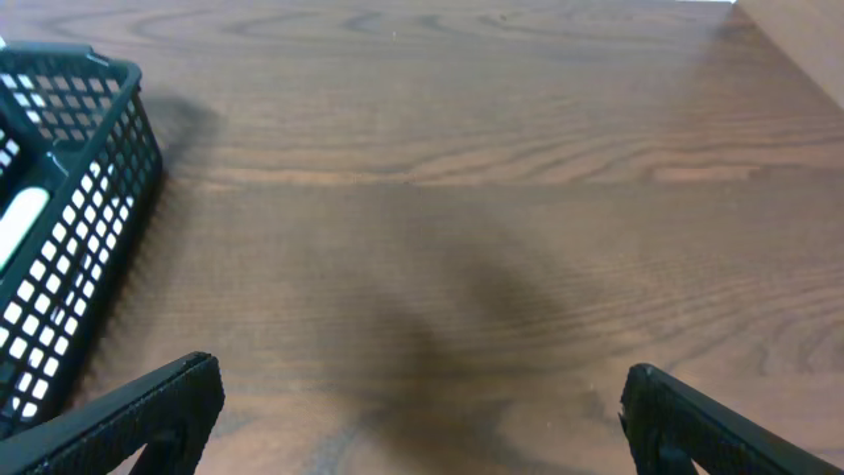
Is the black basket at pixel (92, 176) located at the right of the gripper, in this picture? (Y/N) N
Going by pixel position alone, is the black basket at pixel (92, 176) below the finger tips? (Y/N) N
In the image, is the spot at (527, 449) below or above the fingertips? below
